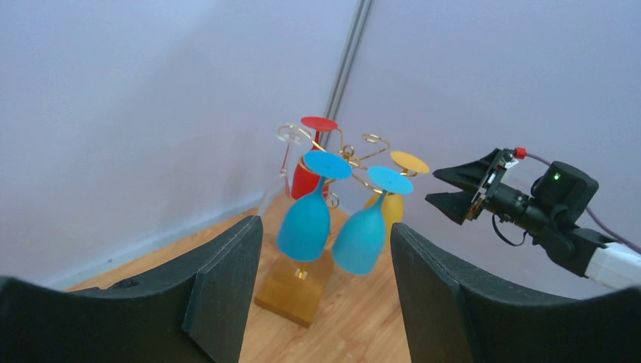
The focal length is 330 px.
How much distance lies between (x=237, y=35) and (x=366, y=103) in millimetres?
422

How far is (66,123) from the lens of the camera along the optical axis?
0.467 meters

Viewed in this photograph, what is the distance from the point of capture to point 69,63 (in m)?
0.433

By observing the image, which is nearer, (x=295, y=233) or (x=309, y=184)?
(x=295, y=233)

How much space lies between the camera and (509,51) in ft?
2.250

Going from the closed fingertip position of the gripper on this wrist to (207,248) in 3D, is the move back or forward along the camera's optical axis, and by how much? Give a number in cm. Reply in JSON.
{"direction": "back", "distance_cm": 4.7}

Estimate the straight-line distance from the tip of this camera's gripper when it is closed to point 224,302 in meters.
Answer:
0.062

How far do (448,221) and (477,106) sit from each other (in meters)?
0.307

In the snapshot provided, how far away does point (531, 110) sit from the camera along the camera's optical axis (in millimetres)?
694

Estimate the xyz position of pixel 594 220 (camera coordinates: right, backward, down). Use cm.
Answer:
(56.3, -67.6, 7.5)

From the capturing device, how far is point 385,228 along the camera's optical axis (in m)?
0.546

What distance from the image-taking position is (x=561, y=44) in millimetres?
632

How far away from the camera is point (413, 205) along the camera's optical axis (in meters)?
0.927

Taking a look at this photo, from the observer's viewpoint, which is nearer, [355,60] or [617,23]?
[617,23]

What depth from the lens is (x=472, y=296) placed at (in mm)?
67

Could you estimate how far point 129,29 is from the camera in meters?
0.467

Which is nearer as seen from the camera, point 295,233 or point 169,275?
point 169,275

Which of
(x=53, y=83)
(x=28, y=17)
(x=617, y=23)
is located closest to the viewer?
(x=28, y=17)

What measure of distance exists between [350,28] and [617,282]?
30.50 inches

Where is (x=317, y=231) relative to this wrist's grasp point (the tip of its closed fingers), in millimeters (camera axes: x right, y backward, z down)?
(-13, -364, 54)

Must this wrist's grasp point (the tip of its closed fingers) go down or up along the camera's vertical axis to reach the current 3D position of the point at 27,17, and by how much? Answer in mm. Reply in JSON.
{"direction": "up", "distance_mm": 215}

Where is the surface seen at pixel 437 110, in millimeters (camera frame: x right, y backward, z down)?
(277, -812, -187)

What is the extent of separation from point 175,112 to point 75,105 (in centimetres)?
15.9

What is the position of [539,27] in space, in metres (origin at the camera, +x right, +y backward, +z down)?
(0.426, -0.644, -0.314)

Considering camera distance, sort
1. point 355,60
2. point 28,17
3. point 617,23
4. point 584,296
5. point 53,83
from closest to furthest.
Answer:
point 28,17 < point 53,83 < point 617,23 < point 584,296 < point 355,60

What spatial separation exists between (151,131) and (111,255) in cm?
27.4

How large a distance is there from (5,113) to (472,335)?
568mm
